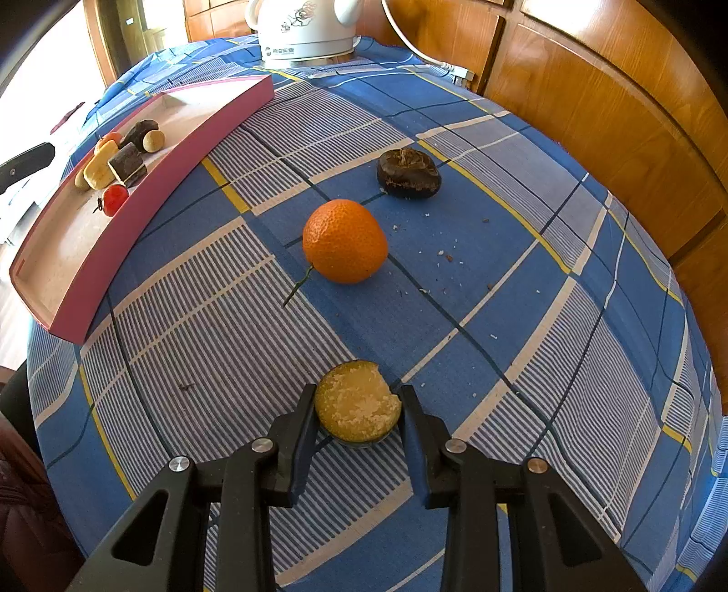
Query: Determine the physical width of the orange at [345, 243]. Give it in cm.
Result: 4.0 centimetres.
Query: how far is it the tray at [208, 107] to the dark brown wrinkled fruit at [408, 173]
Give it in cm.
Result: 26.1 centimetres.
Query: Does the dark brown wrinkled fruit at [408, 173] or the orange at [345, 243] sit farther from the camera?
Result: The dark brown wrinkled fruit.
